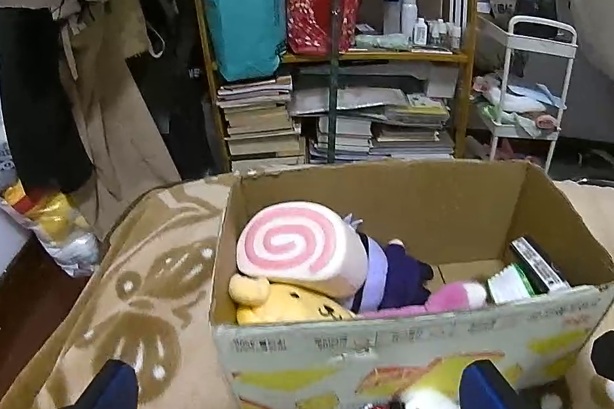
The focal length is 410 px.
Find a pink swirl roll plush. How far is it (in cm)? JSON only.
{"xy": [303, 244], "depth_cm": 24.9}
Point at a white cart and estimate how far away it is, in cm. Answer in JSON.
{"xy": [514, 40], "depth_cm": 71.5}
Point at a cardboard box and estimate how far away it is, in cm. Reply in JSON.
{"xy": [455, 214], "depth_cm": 32.2}
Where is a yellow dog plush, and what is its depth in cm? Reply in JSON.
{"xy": [263, 300], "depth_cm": 24.0}
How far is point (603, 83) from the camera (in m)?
1.084
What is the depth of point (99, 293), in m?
0.396
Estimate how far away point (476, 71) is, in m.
0.962
